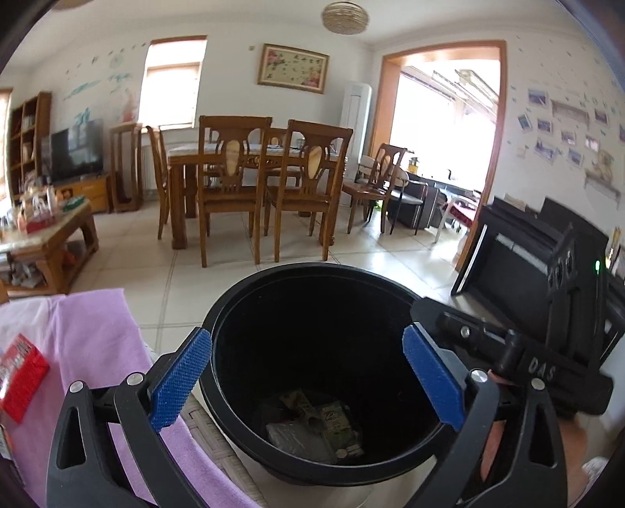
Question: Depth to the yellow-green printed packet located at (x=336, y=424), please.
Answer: 346 millimetres

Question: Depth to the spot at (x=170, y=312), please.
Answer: 1195 millimetres

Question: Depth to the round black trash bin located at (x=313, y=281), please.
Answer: 351 millimetres

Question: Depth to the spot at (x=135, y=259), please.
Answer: 1559 millimetres

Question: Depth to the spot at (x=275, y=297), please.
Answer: 325 millimetres

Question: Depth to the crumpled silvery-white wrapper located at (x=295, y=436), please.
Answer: 320 millimetres

